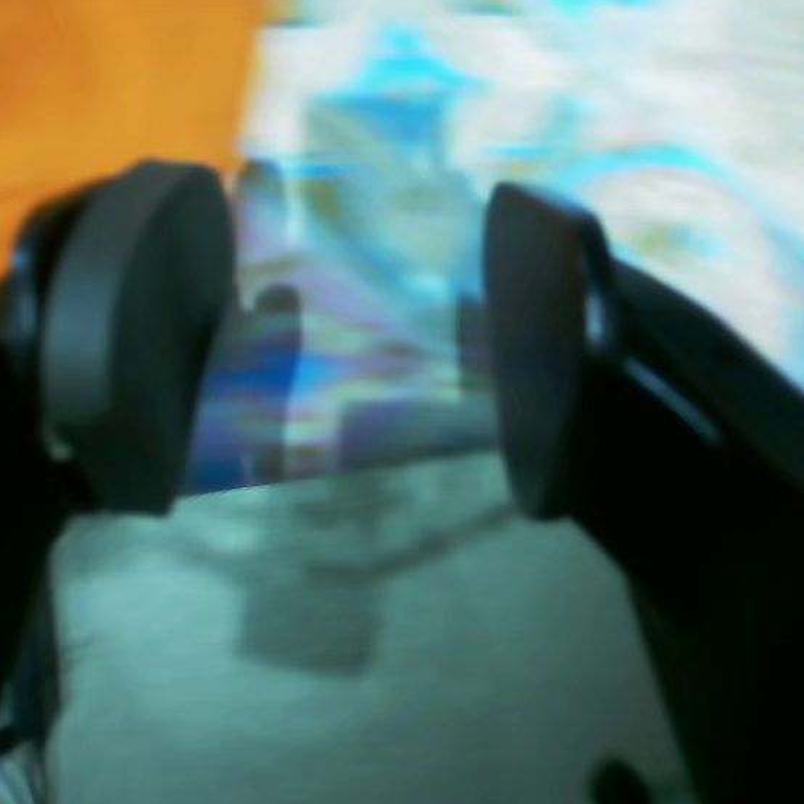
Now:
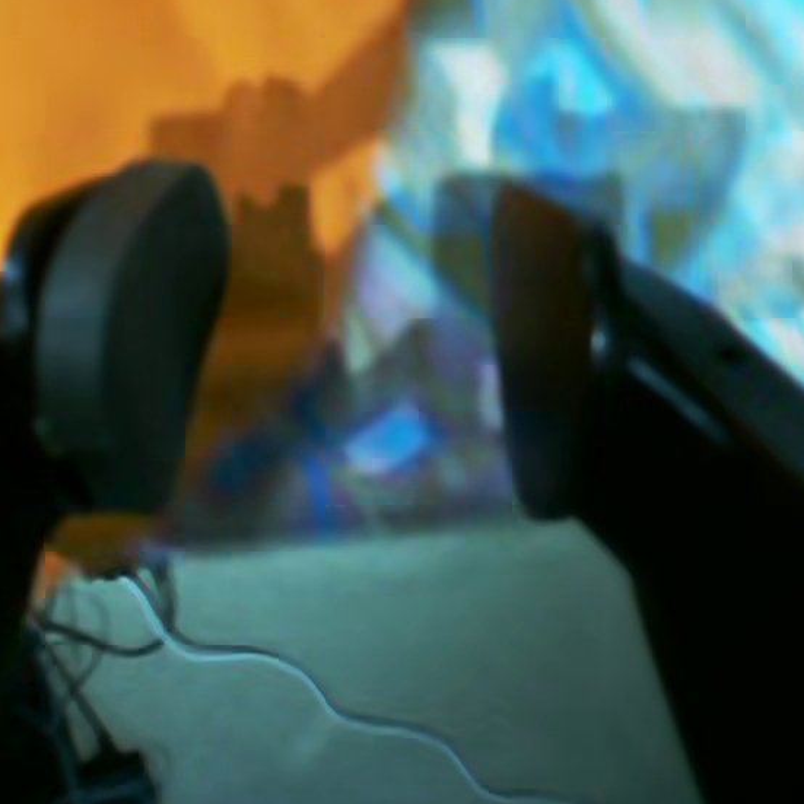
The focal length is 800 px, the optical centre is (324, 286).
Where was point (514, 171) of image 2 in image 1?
[362, 136]
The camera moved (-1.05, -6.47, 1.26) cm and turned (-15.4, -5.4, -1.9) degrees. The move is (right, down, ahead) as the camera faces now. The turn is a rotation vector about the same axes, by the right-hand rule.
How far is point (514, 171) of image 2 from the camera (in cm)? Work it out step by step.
Match in image 1: (362, 136)
Lens distortion: small
Without the rotation = (362, 136) rotated by (15.4, 5.4, 1.9) degrees = (455, -105)
Shift in y = -105 - 171 = -276 px
Pixels from centre = -105 - 286 = -391 px
Depth = (focal length × move down - pixels from centre × move ahead) / shift = (800 × (-6.47) - (-391) × 1.26) / (-276) = (-5176 - (-492.66)) / (-276) = -4683.34 / (-276) = 17.0 cm
